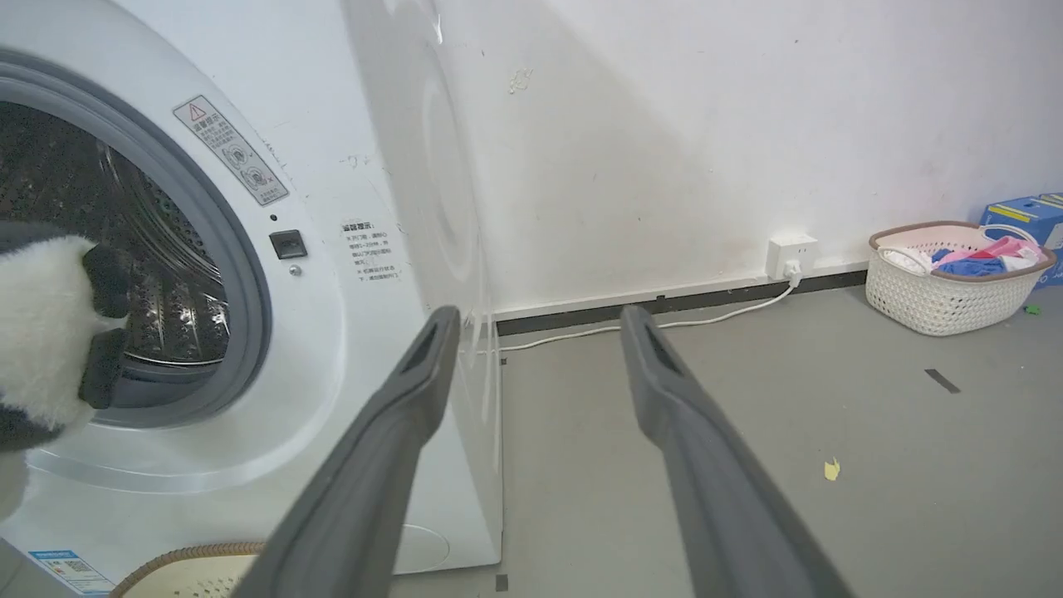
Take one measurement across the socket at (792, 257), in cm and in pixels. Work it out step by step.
Physical span ≈ 11.6 cm
Opposite edges: (767, 257), (817, 257)
Apparent span = 817 - 767 = 50 px
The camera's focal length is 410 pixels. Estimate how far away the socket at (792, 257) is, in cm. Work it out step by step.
Distance from the camera = focal length * physical span / apparent span = 410 * 11.6 / 50 = 95.1 cm
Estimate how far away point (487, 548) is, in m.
0.53
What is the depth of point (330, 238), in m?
0.30
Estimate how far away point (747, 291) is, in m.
1.00
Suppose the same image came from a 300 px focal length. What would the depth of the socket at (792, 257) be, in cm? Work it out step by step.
Distance from the camera = focal length * physical span / apparent span = 300 * 11.6 / 50 = 69.6 cm
